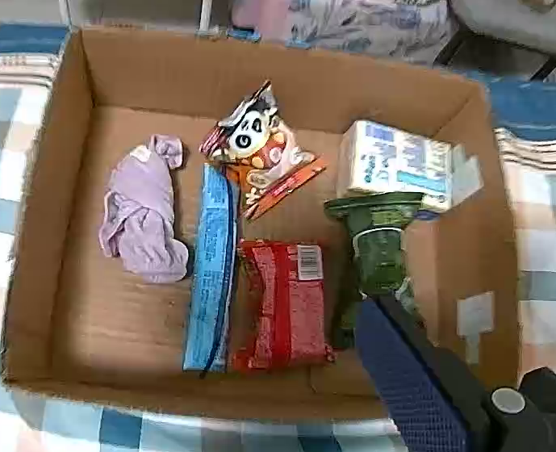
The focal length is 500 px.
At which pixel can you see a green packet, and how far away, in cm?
[374, 251], 37.5 cm

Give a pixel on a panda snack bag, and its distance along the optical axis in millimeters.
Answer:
(257, 146), 376 millimeters

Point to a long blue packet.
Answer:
(211, 267)

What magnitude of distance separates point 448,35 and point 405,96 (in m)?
0.849

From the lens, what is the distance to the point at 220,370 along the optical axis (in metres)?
0.365

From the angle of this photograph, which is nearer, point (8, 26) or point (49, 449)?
point (49, 449)

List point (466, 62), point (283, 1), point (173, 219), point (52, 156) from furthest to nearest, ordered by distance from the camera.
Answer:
point (466, 62) > point (283, 1) > point (173, 219) > point (52, 156)

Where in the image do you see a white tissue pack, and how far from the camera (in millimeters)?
(399, 162), 402 millimeters

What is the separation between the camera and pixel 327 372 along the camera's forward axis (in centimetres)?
38.5

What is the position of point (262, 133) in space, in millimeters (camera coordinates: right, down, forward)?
(-11, -70, 377)

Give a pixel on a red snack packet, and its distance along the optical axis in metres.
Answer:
(282, 303), 0.369 metres

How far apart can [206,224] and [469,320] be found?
0.748ft

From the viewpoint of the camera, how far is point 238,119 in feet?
1.268

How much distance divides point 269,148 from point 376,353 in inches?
10.80

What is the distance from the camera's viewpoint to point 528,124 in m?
0.518

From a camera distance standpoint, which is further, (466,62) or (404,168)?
(466,62)

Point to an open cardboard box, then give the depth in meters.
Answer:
(39,219), 0.296 meters

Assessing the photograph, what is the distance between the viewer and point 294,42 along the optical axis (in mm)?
1131

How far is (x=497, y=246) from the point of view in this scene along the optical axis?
0.362 metres

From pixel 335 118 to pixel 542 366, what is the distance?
0.319 meters

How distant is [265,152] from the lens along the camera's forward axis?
0.375m

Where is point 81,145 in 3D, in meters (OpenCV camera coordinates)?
(-0.159, -0.064, 0.375)

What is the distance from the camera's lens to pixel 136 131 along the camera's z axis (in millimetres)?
406
